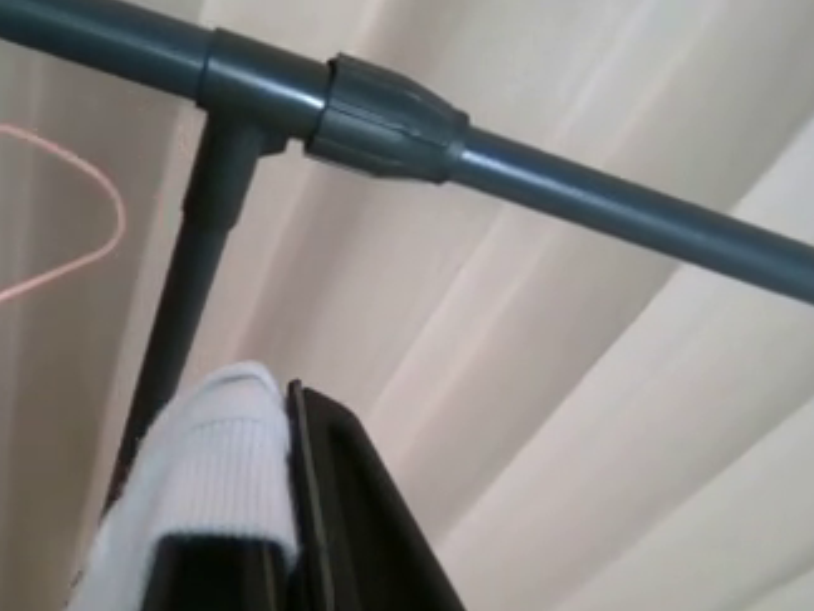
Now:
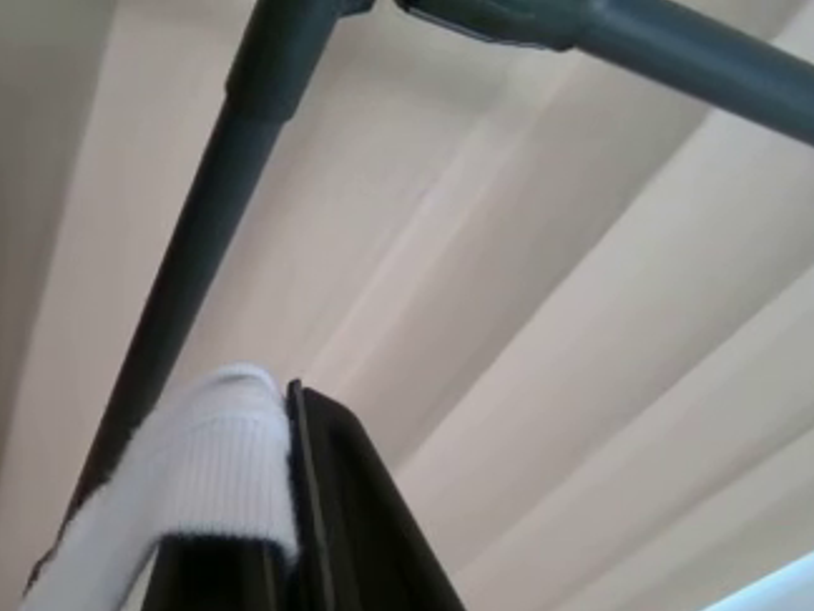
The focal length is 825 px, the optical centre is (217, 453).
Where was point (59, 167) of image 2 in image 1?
[133, 240]
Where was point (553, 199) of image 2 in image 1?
[589, 282]
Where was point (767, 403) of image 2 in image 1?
out of view
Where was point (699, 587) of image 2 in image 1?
out of view
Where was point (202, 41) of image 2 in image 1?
hidden
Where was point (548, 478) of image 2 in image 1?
[612, 552]
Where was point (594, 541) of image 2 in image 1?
out of view
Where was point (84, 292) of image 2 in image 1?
hidden
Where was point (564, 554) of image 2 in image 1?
out of view
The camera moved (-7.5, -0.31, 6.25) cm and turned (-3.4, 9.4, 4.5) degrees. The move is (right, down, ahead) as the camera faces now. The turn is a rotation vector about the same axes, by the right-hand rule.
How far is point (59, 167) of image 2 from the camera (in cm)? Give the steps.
Same point in image 1: (133, 240)
Lens distortion: small
With the camera's turn undone = (133, 240) rotated by (3.4, -9.4, -4.5) degrees = (-30, 192)
Parallax in x = -30 − 59 = -89 px
Pixels from centre = -30 − 217 = -247 px
Depth = (focal length × move right − pixels from centre × move ahead) ÷ parallax = (825 × (-7.5) − (-247) × 6.25) ÷ (-89) = (-6187.5 − (-1543.75)) ÷ (-89) = -4643.75 ÷ (-89) = 52.2 cm
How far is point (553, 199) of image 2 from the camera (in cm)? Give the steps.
Same point in image 1: (589, 282)
Lens distortion: small
With the camera's turn undone = (589, 282) rotated by (3.4, -9.4, -4.5) degrees = (425, 219)
Parallax in x = 425 − 553 = -128 px
Pixels from centre = 425 − 217 = 208 px
Depth = (focal length × move right − pixels from centre × move ahead) ÷ parallax = (825 × (-7.5) − 208 × 6.25) ÷ (-128) = (-6187.5 − 1300) ÷ (-128) = -7487.5 ÷ (-128) = 58.5 cm
